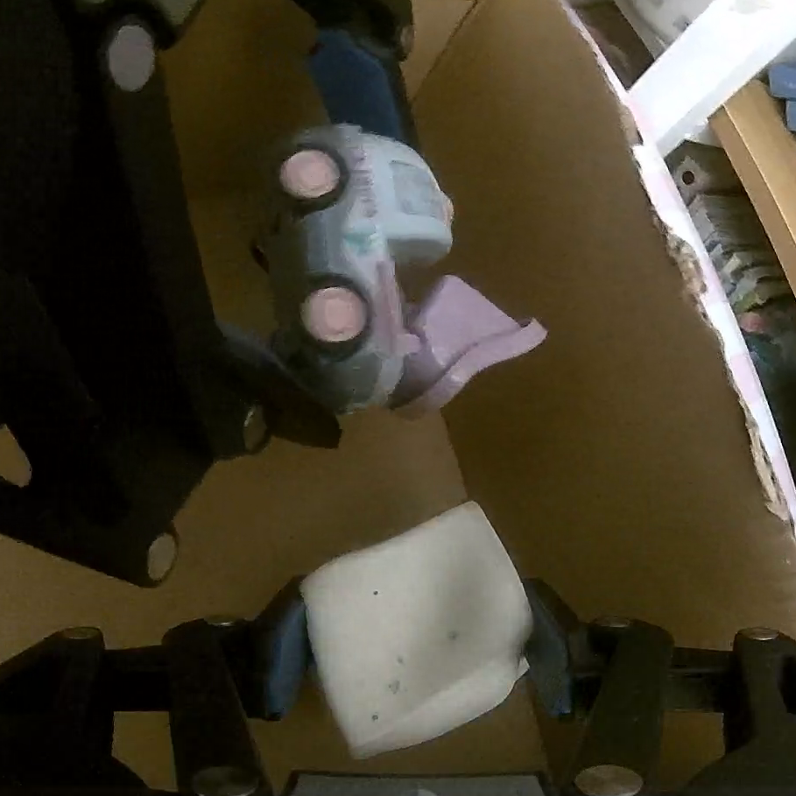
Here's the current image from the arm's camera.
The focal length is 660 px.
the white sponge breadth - 4.5 centimeters
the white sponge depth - 12.9 centimeters
